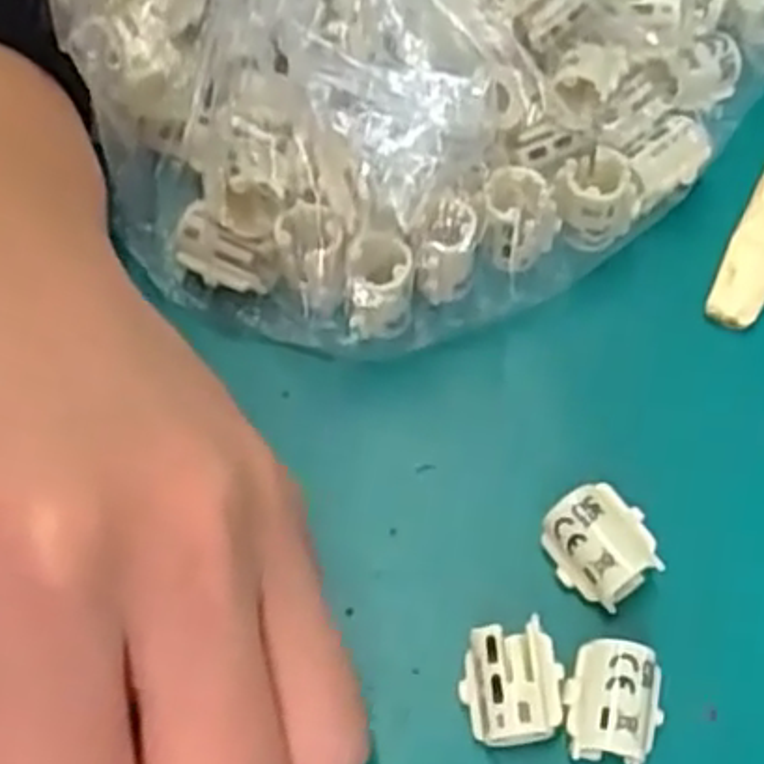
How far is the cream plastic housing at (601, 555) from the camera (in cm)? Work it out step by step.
Opposite edges: (558, 500), (638, 589)
Actual span ≈ 2.4 cm
Apparent span = √((638 − 558)² + (589 − 500)²) = 120 px
Focal length ≈ 1130 px
Distance = focal length × actual span ÷ apparent span = 1130 × 2.4 ÷ 120 = 22.6 cm
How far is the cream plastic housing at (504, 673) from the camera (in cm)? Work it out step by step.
Opposite edges: (533, 614), (533, 743)
Actual span ≈ 2.5 cm
Apparent span = 743 − 614 = 129 px
Distance = focal length × actual span ÷ apparent span = 1130 × 2.5 ÷ 129 = 21.9 cm
